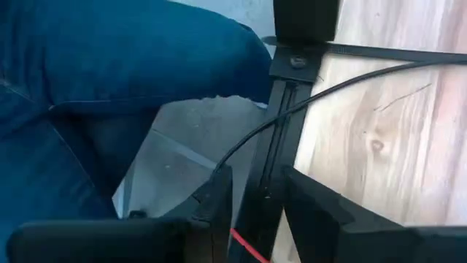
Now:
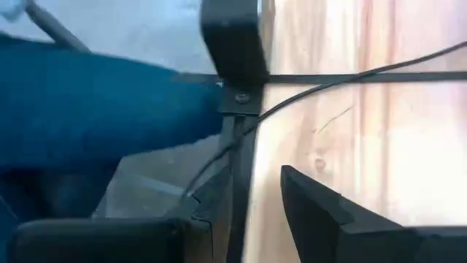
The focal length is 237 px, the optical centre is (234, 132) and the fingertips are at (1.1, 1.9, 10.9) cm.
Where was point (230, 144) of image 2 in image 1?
[275, 119]
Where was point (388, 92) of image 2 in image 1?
out of view
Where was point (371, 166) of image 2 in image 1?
[439, 154]
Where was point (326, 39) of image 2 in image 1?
[407, 5]
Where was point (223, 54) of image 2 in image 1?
[287, 10]
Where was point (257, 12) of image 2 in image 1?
out of view
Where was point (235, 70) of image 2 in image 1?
[296, 31]
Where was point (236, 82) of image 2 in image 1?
[293, 45]
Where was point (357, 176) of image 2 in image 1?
[420, 163]
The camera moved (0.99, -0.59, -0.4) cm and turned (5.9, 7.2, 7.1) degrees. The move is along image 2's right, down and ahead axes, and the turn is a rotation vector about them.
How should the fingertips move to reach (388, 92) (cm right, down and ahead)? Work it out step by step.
Match in image 1: out of view, so can't triangulate
Depth ≈ 12.5 cm
Right of the camera = (x - centre x) × depth / focal length = (388 - 234) × 12.5 / 237 = 8.1 cm
Down from the camera = (y - centre y) × depth / focal length = (92 - 132) × 12.5 / 237 = -2.1 cm
Offset = (right, down, depth) - fingertips = (8.1, -2.1, 12.5) - (1.1, 1.9, 10.9) = (7.0, -4.0, 1.6) cm
Between the fingers? no
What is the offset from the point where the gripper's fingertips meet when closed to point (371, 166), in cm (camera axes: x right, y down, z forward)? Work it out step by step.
Match in image 1: (439, 154)
Lens distortion: small
With the camera's turn undone = (439, 154) rotated by (-5.9, -7.2, -7.1) degrees = (396, 154)
Parallax in x = 396 - 371 = 25 px
Pixels from centre = 396 - 234 = 162 px
Depth = (focal length × move right - pixels from centre × move ahead) / parallax = (237 × 0.99 - 162 × (-0.4)) / 25 = (234.63 - (-64.8)) / 25 = 299.43 / 25 = 12.0 cm
Right of the camera = (x - centre x) × depth / focal length = (371 - 234) × 12.0 / 237 = 6.9 cm
Down from the camera = (y - centre y) × depth / focal length = (166 - 132) × 12.0 / 237 = 1.7 cm
Offset = (right, down, depth) - fingertips = (6.9, 1.7, 12.0) - (1.1, 1.9, 10.9) = (5.8, -0.2, 1.1) cm
Between the fingers? no
